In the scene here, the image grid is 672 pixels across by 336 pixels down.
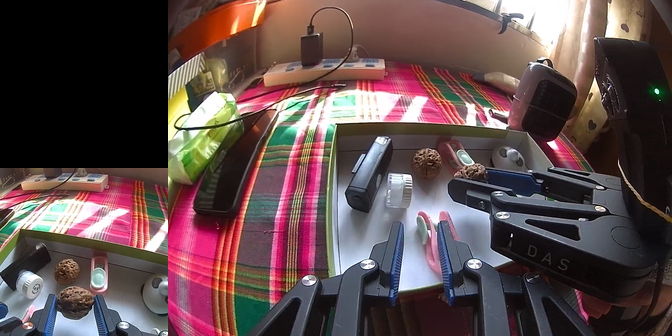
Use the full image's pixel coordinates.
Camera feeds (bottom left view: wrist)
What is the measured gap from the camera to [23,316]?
13.5 centimetres

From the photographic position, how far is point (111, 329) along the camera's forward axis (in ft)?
0.236

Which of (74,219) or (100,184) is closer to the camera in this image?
(74,219)

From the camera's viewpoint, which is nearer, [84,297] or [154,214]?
[84,297]

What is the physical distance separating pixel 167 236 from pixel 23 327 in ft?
0.763

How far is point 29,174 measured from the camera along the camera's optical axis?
51.8cm

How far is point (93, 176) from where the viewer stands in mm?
340

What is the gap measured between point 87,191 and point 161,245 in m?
0.214

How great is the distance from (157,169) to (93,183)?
0.241m

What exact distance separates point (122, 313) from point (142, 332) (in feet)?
0.209

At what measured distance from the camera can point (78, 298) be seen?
0.339 feet

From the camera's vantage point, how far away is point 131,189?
33.8 cm

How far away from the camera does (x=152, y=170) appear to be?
0.367m

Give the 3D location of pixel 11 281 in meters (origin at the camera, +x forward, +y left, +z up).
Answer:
(0.146, 0.083, -0.032)

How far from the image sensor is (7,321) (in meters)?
0.094

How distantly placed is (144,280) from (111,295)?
0.144 ft

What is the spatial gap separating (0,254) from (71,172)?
0.437 m

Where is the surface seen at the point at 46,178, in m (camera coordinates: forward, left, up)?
(0.365, 0.103, 0.213)

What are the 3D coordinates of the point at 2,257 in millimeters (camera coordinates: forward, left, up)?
(161, 103, -5)

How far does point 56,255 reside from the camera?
0.191m

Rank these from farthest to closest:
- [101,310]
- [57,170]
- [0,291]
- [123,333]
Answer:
[57,170] > [0,291] > [101,310] > [123,333]

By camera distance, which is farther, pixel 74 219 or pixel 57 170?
pixel 57 170

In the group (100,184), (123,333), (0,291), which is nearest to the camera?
(123,333)
